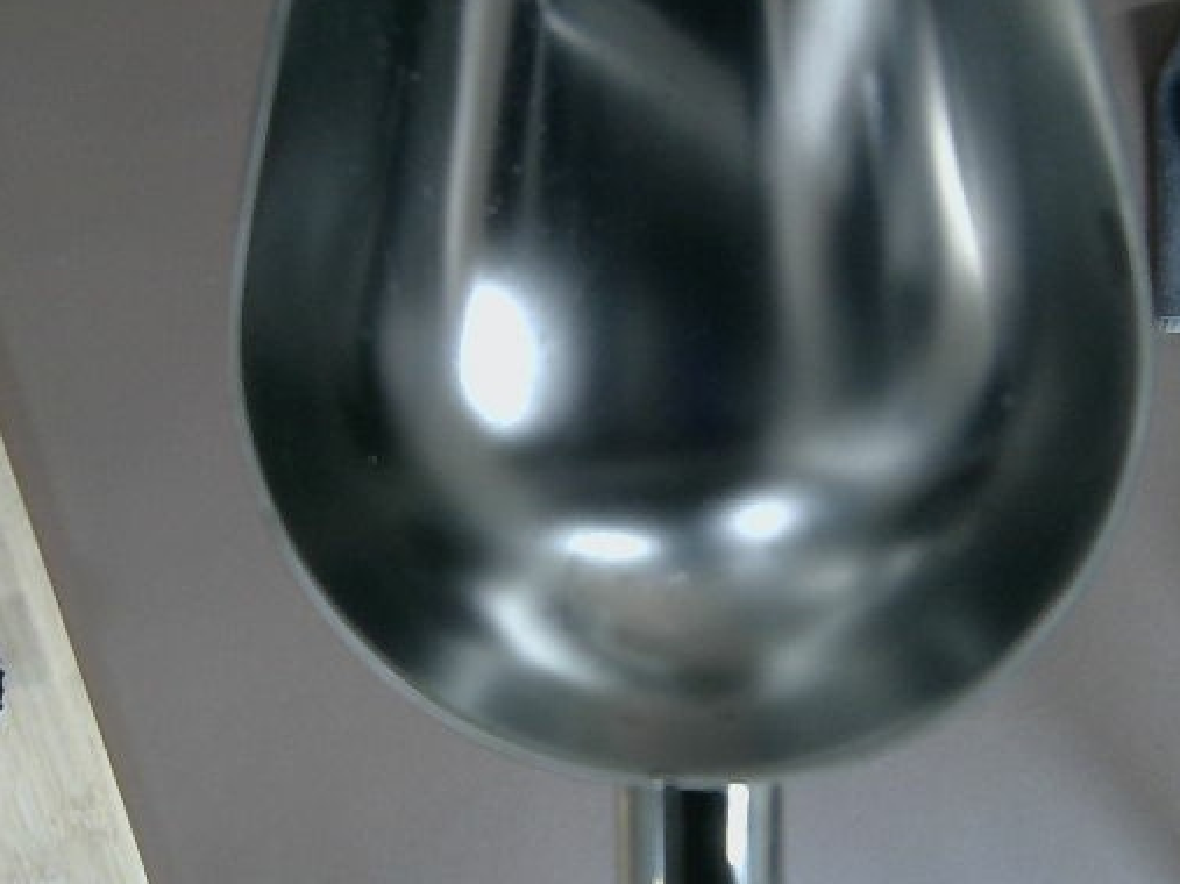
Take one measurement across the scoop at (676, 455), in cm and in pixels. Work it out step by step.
Real size ~ 11.1 cm
Opposite edges: (257, 455), (1127, 455)
Size in pixels = 1127 - 257 = 870 px
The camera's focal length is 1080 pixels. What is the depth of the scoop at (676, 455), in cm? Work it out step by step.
Distance from the camera = focal length * real size / size in pixels = 1080 * 11.1 / 870 = 13.8 cm
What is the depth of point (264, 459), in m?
0.14
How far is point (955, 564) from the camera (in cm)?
13.5
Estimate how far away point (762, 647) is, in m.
0.13
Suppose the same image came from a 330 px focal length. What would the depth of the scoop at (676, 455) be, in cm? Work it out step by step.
Distance from the camera = focal length * real size / size in pixels = 330 * 11.1 / 870 = 4.2 cm
